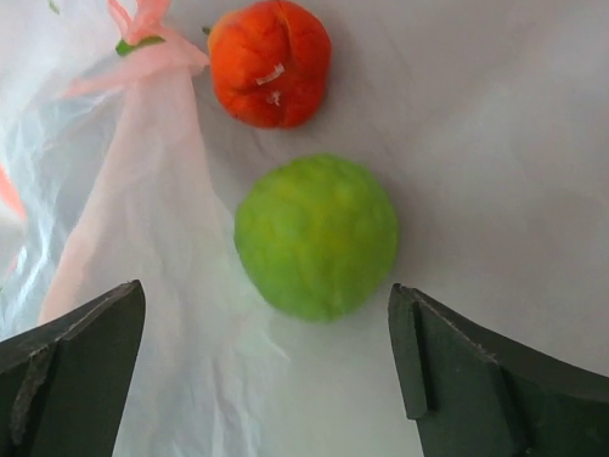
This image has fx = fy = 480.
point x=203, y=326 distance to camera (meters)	0.284
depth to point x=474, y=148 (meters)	0.212
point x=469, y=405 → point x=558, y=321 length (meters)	0.125
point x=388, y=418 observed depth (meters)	0.234
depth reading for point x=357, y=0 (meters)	0.238
